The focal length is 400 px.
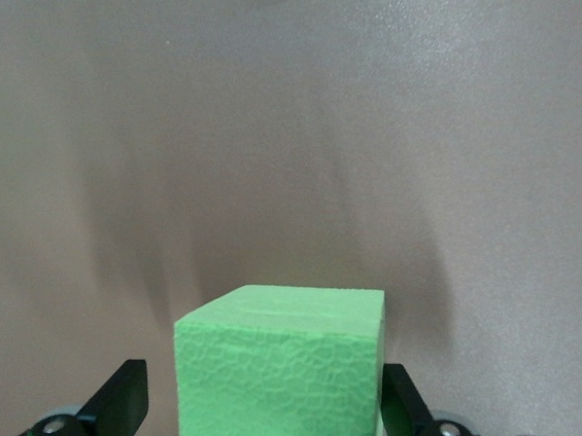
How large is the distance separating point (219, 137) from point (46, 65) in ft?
0.326

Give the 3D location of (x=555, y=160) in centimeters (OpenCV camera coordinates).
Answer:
(9.6, -2.1, 14.4)

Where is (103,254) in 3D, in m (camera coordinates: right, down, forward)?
(-0.091, 0.018, 0.193)

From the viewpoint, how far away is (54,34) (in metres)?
0.195

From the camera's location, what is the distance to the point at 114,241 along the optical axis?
0.191 metres

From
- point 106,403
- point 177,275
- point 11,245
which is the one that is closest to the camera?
point 106,403

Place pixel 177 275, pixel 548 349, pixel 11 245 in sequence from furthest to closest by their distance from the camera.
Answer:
pixel 11 245
pixel 177 275
pixel 548 349

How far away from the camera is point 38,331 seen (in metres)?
0.205

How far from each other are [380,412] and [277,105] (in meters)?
0.129

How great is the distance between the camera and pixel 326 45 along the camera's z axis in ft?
0.534

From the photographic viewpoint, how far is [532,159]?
146mm

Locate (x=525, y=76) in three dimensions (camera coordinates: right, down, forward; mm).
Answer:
(85, -51, 145)

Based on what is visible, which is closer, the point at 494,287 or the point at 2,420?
the point at 494,287

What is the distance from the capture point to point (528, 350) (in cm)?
14.8

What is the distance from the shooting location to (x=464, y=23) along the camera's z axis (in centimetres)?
15.0

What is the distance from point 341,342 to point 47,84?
0.189 m

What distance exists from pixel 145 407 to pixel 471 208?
14.5cm

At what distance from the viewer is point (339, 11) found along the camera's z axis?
0.161m

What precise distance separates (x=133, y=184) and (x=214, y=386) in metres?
0.109

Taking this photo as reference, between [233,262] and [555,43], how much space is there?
148 mm

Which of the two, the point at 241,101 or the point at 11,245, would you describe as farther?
the point at 11,245

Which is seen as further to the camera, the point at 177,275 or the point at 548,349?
the point at 177,275

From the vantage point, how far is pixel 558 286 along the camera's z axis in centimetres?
14.5
